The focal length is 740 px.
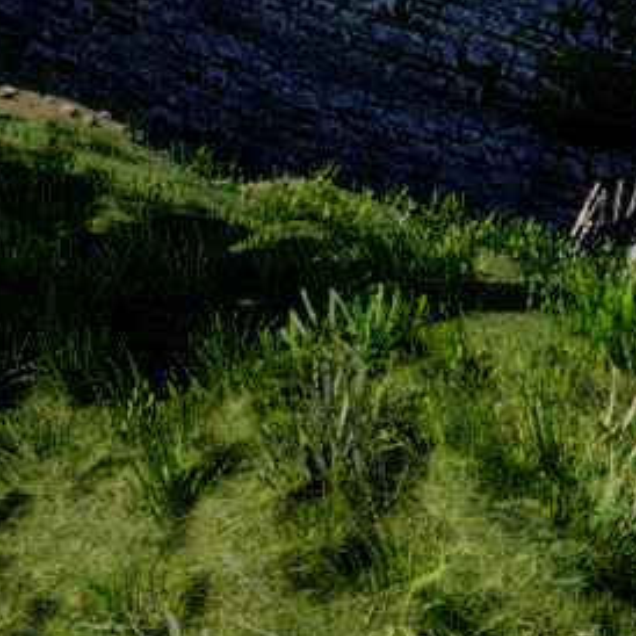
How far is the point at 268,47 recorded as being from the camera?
17.5 m

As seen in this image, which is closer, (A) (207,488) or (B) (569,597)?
(B) (569,597)

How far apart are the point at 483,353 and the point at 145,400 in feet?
10.00

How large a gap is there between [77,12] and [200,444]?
15.1m

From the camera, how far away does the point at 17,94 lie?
13916 mm

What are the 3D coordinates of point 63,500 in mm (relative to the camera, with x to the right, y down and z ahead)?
(-1900, 1311, 5858)

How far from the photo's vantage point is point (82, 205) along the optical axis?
1047 cm

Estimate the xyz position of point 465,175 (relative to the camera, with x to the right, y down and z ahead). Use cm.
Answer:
(351, -348, 1724)

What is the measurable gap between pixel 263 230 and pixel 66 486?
191 inches

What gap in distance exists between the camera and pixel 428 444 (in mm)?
5200

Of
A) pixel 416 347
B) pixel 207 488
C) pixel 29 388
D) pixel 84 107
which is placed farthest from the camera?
pixel 84 107

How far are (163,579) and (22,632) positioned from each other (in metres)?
0.96

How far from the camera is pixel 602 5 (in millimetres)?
15858

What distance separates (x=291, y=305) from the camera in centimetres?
840

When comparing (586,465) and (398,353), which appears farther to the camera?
(398,353)

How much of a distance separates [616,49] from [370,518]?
14969mm

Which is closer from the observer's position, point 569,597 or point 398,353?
point 569,597

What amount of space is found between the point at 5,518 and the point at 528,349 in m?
4.11

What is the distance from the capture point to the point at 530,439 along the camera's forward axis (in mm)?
4752

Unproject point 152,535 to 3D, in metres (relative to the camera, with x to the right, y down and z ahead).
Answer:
(-1.13, 1.44, 5.38)

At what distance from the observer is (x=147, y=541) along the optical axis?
5343 millimetres

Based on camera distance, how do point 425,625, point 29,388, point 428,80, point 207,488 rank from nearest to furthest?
point 425,625
point 207,488
point 29,388
point 428,80

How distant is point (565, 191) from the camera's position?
56.0ft
